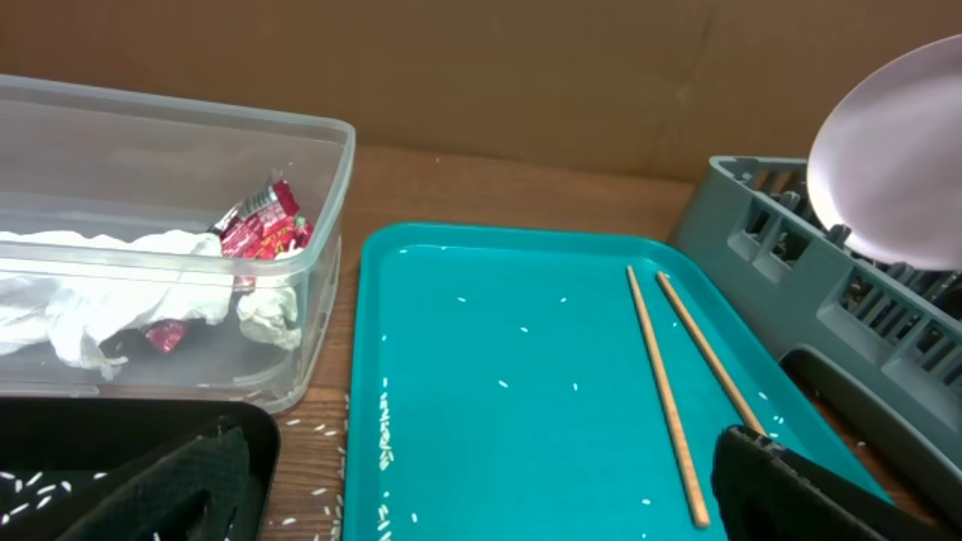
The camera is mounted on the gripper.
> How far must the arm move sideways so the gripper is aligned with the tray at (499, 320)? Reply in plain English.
Roughly 1.3 centimeters right for the tray at (499, 320).
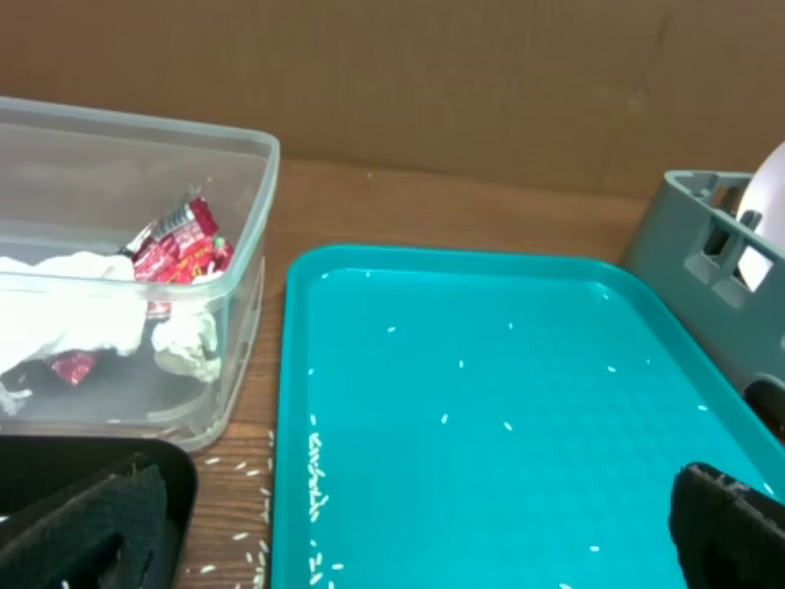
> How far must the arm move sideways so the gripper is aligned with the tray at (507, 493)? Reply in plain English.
Roughly 4.7 centimeters right for the tray at (507, 493).
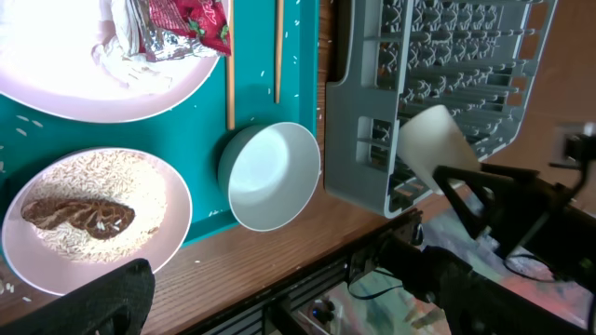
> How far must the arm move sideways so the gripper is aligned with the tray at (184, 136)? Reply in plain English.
Roughly 10.7 centimeters left for the tray at (184, 136).
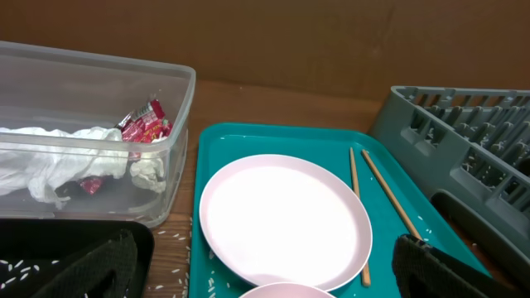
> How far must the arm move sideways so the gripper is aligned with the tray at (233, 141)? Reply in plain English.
Roughly 5.1 centimeters left for the tray at (233, 141).
